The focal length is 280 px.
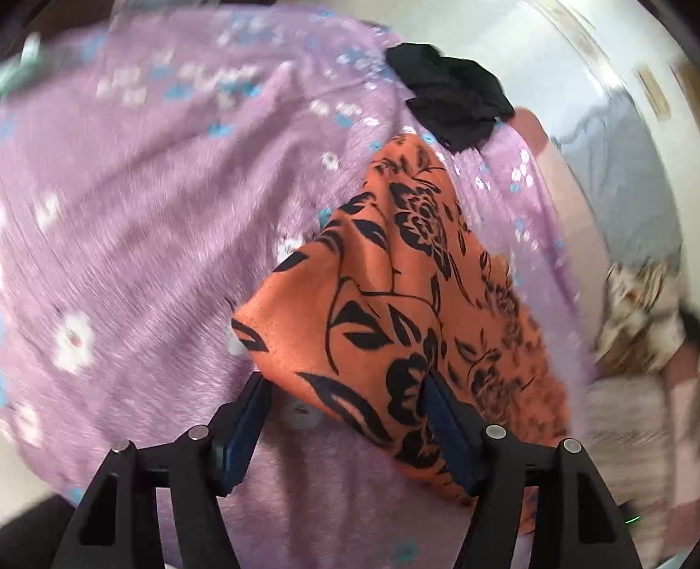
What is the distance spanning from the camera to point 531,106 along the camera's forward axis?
1.940 feet

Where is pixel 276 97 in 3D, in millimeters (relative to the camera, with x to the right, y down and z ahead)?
(-67, -178, 219)

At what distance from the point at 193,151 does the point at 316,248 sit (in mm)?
116

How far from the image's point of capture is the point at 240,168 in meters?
0.162

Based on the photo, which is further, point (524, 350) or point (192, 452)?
point (524, 350)

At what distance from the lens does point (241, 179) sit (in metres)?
0.160

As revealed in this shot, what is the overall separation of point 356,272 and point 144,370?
0.337 feet

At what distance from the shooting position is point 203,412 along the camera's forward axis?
100 mm

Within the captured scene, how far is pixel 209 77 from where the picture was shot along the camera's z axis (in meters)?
0.180

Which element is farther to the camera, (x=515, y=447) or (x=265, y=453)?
(x=265, y=453)

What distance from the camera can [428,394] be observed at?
0.342 ft

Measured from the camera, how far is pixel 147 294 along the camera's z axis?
104 mm

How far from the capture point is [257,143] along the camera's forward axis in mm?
180

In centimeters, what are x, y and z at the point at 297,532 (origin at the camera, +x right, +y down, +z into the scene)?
(-2.5, 11.9, 9.5)

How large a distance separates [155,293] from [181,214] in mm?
46

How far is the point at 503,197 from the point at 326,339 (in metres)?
0.593
